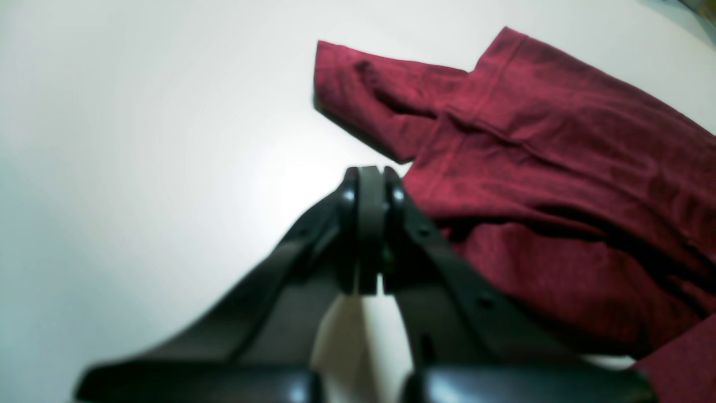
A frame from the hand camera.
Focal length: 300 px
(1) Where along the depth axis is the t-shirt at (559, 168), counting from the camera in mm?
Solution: Maybe 174 millimeters.
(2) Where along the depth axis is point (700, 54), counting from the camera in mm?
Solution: Roughly 319 millimeters from the viewpoint.
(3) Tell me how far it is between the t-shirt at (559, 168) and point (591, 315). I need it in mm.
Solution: approx 83 millimeters
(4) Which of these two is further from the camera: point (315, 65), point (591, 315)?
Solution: Point (315, 65) is deeper.
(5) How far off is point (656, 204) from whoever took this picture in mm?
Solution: Somewhere near 171 millimeters.
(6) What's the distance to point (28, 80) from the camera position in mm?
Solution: I'd say 152 millimeters.
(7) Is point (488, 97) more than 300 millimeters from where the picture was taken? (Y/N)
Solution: N.
